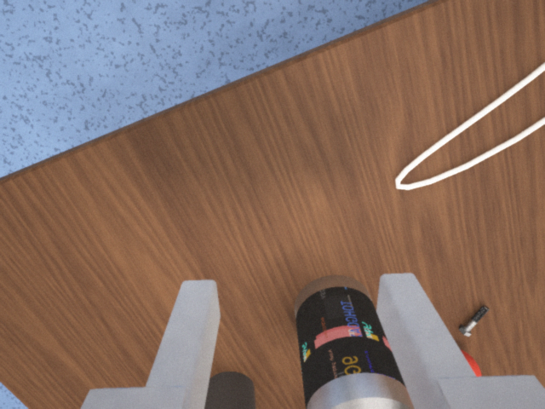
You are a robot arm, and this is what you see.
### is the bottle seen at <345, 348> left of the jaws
nope

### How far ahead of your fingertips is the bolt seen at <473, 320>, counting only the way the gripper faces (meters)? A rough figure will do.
Around 0.14 meters to go.

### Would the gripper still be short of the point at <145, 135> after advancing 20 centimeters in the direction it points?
nope

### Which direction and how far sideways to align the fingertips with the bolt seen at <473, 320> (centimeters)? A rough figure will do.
My estimate is 17 centimeters right.

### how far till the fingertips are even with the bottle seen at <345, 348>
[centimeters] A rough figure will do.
Still 7 centimeters.

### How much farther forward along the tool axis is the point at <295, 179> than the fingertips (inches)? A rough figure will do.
6 inches forward.

